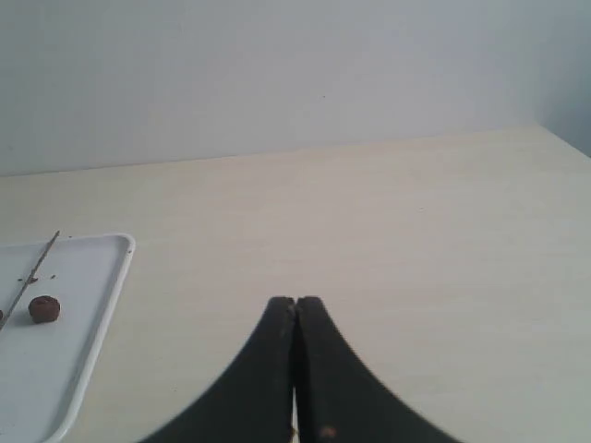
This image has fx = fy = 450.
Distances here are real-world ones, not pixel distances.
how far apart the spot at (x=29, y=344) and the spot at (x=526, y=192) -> That's roughly 52.6 centimeters.
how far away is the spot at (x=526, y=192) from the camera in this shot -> The spot at (x=526, y=192) sits about 53.5 centimeters away.
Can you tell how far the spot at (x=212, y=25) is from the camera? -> The camera is 57.7 centimeters from the spot at (x=212, y=25).
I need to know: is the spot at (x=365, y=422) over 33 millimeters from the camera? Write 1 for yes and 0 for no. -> 1
